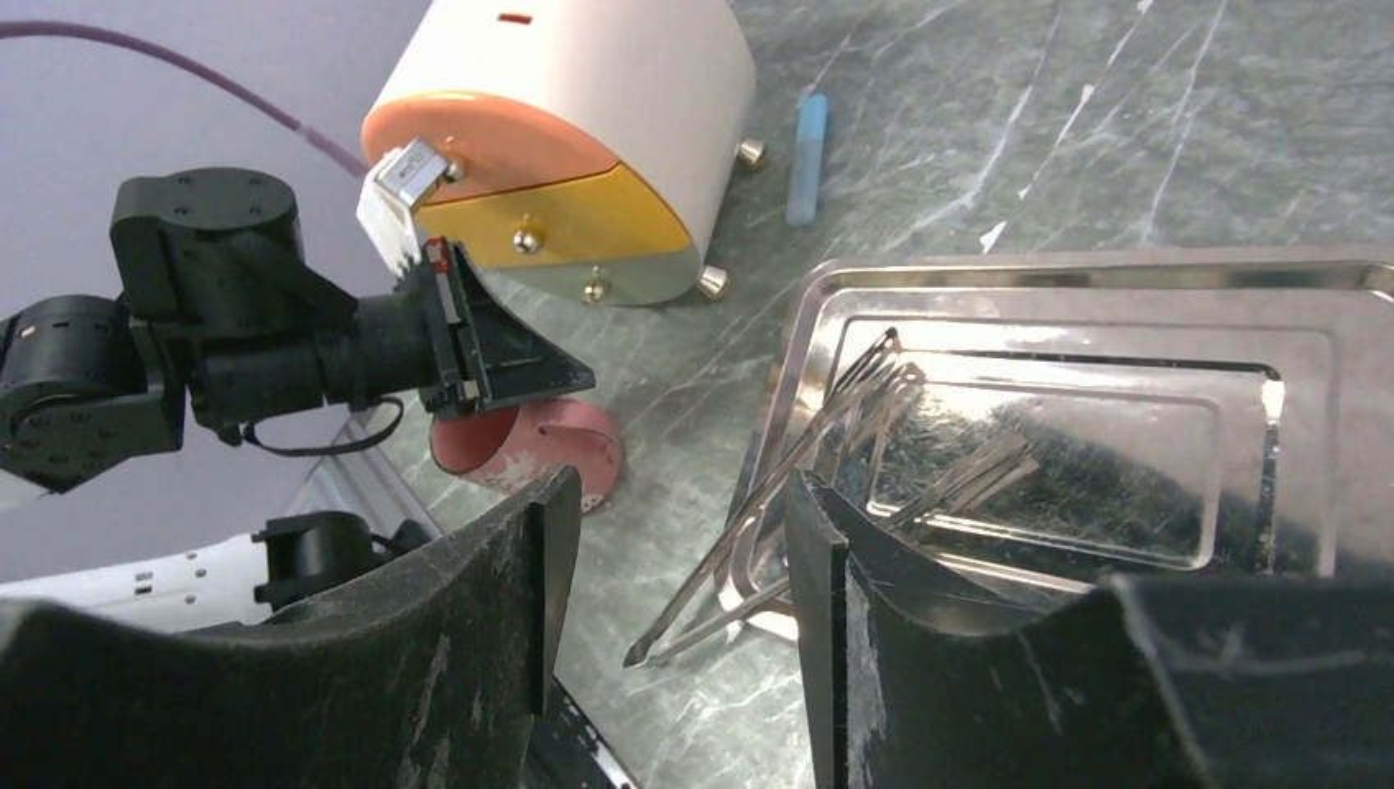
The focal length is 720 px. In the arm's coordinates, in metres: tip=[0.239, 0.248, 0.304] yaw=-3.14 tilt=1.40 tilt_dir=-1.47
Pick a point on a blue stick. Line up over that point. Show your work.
Blue stick: pixel (801, 209)
Spot straight below the gripper: (983, 660)
Gap right in the picture ≈ -0.075 m
Gap up in the picture ≈ 0.334 m
Picture right, in the arm's axes = (cos(yaw), sin(yaw)) = (cos(-3.14), sin(-3.14)) = (-1.000, -0.002)
Picture up, in the arm's axes = (-sin(yaw), cos(yaw)) = (0.002, -1.000)
Move = gap right · picture right + gap up · picture up = -0.075 · (-1.000, -0.002) + 0.334 · (0.002, -1.000) = (0.076, -0.334) m
Goal = tip + move = (0.239, 0.248) + (0.076, -0.334) = (0.315, -0.086) m
Length of the move = √(0.076² + (-0.334)²) = 0.343 m
Lined up before moving (within 0.02 m)? 0.343 ≥ 0.02, so no
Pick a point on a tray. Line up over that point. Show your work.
Tray: pixel (1169, 360)
Spot straight below the gripper: (983, 660)
Gap right in the picture ≈ 0.124 m
Gap up in the picture ≈ 0.144 m
Picture right, in the arm's axes = (cos(yaw), sin(yaw)) = (cos(-3.14), sin(-3.14)) = (-1.000, -0.002)
Picture up, in the arm's axes = (-sin(yaw), cos(yaw)) = (0.002, -1.000)
Move = gap right · picture right + gap up · picture up = 0.124 · (-1.000, -0.002) + 0.144 · (0.002, -1.000) = (-0.124, -0.144) m
Goal = tip + move = (0.239, 0.248) + (-0.124, -0.144) = (0.115, 0.104) m
Length of the move = √((-0.124)² + (-0.144)²) = 0.190 m
Lined up before moving (within 0.02 m)? 0.190 ≥ 0.02, so no
